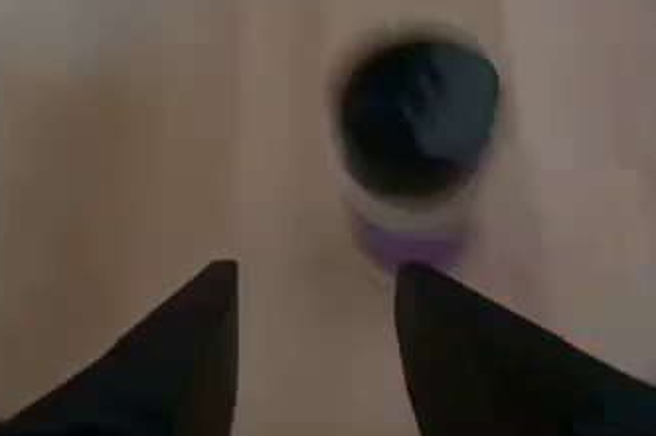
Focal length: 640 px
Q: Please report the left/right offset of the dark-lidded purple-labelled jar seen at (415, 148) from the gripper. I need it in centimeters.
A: right 3.2 centimeters
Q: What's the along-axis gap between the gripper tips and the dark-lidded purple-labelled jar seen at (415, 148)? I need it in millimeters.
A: 71 millimeters
